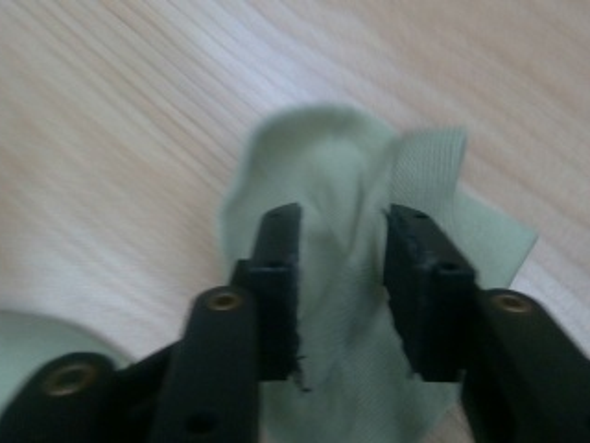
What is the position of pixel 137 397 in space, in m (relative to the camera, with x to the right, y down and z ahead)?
(-0.025, 0.027, 0.063)

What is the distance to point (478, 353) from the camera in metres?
0.07

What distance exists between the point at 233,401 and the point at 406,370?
0.06 m

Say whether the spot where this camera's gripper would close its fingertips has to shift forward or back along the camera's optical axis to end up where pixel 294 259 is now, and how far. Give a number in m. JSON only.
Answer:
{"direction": "back", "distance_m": 0.035}

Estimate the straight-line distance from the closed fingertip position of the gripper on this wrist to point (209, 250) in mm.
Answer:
38

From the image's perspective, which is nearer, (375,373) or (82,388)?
(82,388)

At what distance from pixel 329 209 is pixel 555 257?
0.08 metres

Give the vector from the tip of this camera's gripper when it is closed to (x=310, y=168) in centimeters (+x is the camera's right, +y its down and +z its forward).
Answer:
(-0.7, -2.1, 0.1)

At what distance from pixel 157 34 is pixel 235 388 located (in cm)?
12.8

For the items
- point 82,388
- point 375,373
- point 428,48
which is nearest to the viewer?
point 82,388

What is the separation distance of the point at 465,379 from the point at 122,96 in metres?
0.13

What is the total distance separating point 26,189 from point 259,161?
0.236 ft

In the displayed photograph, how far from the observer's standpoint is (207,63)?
0.446 ft

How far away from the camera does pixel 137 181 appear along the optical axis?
0.12m

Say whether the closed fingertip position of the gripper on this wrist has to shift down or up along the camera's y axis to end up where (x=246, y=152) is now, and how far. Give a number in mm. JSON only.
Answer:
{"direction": "up", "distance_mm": 28}

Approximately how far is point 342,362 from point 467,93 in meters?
0.10

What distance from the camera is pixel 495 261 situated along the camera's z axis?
10.7 centimetres

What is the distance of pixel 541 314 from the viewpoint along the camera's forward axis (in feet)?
0.21

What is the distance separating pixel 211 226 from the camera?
0.404 ft

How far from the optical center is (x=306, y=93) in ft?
0.44

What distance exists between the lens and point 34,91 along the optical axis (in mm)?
131

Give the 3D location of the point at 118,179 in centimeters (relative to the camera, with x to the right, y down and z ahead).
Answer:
(-5.5, -1.3, 12.5)

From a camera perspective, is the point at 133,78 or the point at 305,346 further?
the point at 133,78

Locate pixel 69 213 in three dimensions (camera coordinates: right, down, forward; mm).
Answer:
(-68, -3, 122)

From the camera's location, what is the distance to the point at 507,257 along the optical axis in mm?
112

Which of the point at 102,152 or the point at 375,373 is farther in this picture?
the point at 102,152

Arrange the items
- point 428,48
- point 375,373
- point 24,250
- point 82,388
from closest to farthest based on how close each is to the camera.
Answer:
1. point 82,388
2. point 375,373
3. point 24,250
4. point 428,48
